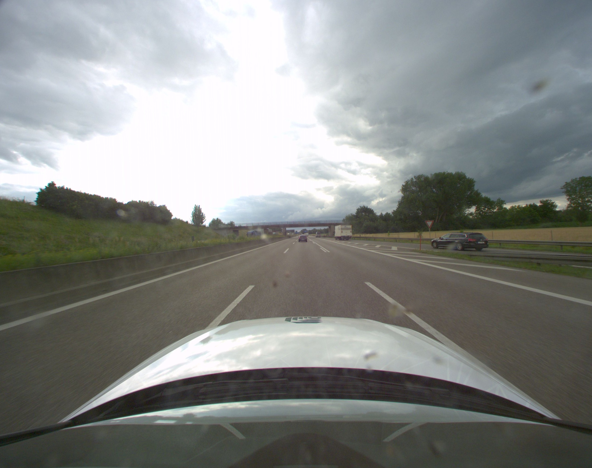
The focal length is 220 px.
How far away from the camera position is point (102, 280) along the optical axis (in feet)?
21.3

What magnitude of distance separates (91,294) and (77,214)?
4895 cm

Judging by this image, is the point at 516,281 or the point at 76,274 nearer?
the point at 76,274

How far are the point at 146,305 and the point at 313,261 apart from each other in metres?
8.47

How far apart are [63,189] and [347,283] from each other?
187 feet

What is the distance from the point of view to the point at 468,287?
5.94 meters

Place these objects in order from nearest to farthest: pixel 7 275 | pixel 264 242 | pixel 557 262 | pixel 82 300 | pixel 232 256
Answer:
pixel 7 275 → pixel 82 300 → pixel 557 262 → pixel 232 256 → pixel 264 242

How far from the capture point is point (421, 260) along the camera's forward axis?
38.4 feet

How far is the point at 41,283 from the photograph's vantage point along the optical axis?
5000 millimetres

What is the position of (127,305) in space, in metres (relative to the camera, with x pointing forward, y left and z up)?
(5.09, 3.97, -1.64)

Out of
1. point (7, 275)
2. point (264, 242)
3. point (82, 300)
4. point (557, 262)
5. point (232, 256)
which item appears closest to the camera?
point (7, 275)

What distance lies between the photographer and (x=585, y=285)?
232 inches

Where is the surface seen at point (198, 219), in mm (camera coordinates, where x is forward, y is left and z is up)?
(75833, 34715, 4526)

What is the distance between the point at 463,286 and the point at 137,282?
33.6ft

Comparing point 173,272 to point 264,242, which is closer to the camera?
point 173,272

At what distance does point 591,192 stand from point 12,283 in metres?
126

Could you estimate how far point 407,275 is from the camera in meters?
7.89

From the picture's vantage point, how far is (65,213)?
39184 millimetres

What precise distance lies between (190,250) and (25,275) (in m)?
7.00

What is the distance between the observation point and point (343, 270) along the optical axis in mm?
9083

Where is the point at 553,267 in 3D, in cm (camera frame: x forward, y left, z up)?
(827, -945, -127)

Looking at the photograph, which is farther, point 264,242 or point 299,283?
point 264,242

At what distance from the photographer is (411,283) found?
6.67 metres
